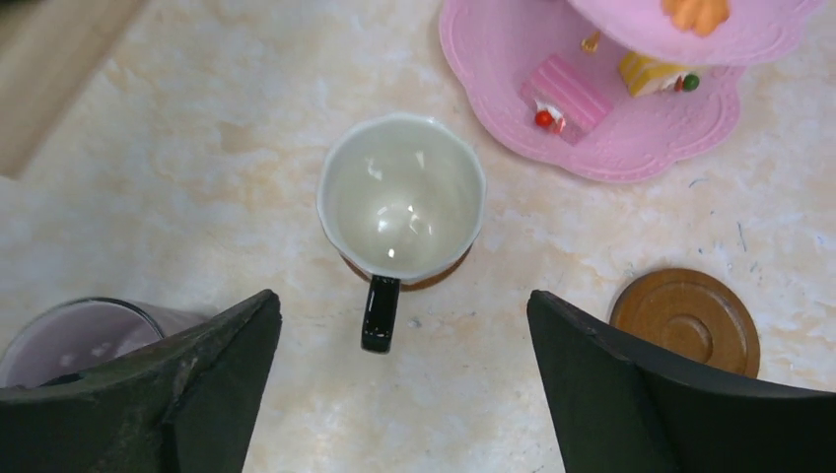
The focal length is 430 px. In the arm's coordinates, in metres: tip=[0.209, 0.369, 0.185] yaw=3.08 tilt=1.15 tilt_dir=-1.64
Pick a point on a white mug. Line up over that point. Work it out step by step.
White mug: at (401, 182)
Going straight down, the gripper lands at: (404, 331)
Gap right in the picture ≈ -0.003 m
Gap up in the picture ≈ 0.081 m
Picture right, in the arm's axes = (cos(yaw), sin(yaw)) = (cos(3.08), sin(3.08)) = (-0.998, 0.062)
Picture up, in the arm's axes = (-sin(yaw), cos(yaw)) = (-0.062, -0.998)
Move = gap right × picture right + gap up × picture up = -0.003 × (-0.998, 0.062) + 0.081 × (-0.062, -0.998) = (-0.002, -0.081) m
Goal = tip + move = (0.209, 0.369) + (-0.002, -0.081) = (0.207, 0.288) m
Length of the move = √((-0.002)² + (-0.081)²) = 0.081 m
Lined up before the move (within 0.02 m)? 0.081 ≥ 0.02, so no
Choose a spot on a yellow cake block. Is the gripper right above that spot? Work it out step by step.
Yellow cake block: at (649, 76)
Going straight down, the gripper lands at: (404, 331)
Gap right in the picture ≈ 0.190 m
Gap up in the picture ≈ 0.196 m
Picture right, in the arm's axes = (cos(yaw), sin(yaw)) = (cos(3.08), sin(3.08)) = (-0.998, 0.062)
Picture up, in the arm's axes = (-sin(yaw), cos(yaw)) = (-0.062, -0.998)
Move = gap right × picture right + gap up × picture up = 0.190 × (-0.998, 0.062) + 0.196 × (-0.062, -0.998) = (-0.202, -0.184) m
Goal = tip + move = (0.209, 0.369) + (-0.202, -0.184) = (0.007, 0.185) m
Length of the move = √((-0.202)² + (-0.184)²) = 0.273 m
Lined up (within 0.02 m)? 0.273 ≥ 0.02, so no
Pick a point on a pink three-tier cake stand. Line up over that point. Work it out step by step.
Pink three-tier cake stand: at (503, 34)
Going straight down, the gripper lands at: (404, 331)
Gap right in the picture ≈ 0.082 m
Gap up in the picture ≈ 0.251 m
Picture right, in the arm's axes = (cos(yaw), sin(yaw)) = (cos(3.08), sin(3.08)) = (-0.998, 0.062)
Picture up, in the arm's axes = (-sin(yaw), cos(yaw)) = (-0.062, -0.998)
Move = gap right × picture right + gap up × picture up = 0.082 × (-0.998, 0.062) + 0.251 × (-0.062, -0.998) = (-0.097, -0.245) m
Goal = tip + move = (0.209, 0.369) + (-0.097, -0.245) = (0.112, 0.124) m
Length of the move = √((-0.097)² + (-0.245)²) = 0.264 m
Lined up before the move (within 0.02 m)? 0.264 ≥ 0.02, so no
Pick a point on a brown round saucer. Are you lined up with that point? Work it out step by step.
Brown round saucer: at (677, 309)
Going straight down, the gripper lands at: (404, 331)
Gap right in the picture ≈ 0.204 m
Gap up in the picture ≈ 0.017 m
Picture right, in the arm's axes = (cos(yaw), sin(yaw)) = (cos(3.08), sin(3.08)) = (-0.998, 0.062)
Picture up, in the arm's axes = (-sin(yaw), cos(yaw)) = (-0.062, -0.998)
Move = gap right × picture right + gap up × picture up = 0.204 × (-0.998, 0.062) + 0.017 × (-0.062, -0.998) = (-0.205, -0.004) m
Goal = tip + move = (0.209, 0.369) + (-0.205, -0.004) = (0.004, 0.365) m
Length of the move = √((-0.205)² + (-0.004)²) = 0.205 m
Lined up (within 0.02 m)? 0.205 ≥ 0.02, so no
